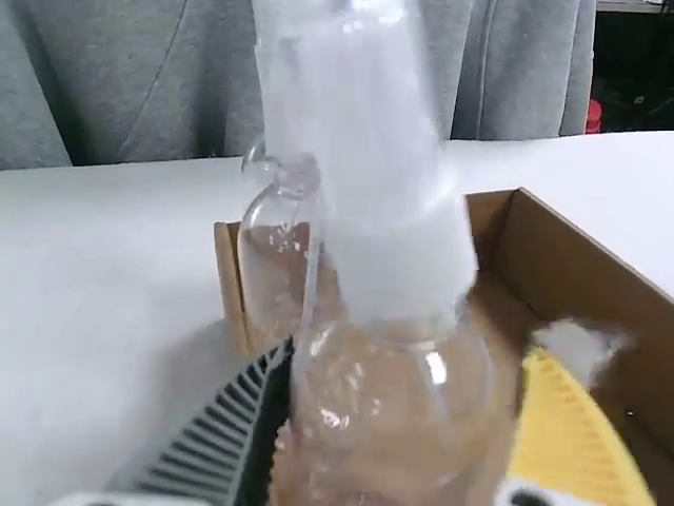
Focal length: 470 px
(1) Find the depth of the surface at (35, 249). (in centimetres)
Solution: 27.3 centimetres
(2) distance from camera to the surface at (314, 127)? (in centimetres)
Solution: 7.2 centimetres
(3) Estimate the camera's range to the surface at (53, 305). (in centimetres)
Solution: 23.6 centimetres
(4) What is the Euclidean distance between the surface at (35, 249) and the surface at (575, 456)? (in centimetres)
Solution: 29.1 centimetres
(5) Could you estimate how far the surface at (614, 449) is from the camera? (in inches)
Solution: 3.0 inches
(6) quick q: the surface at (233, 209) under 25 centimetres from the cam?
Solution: No
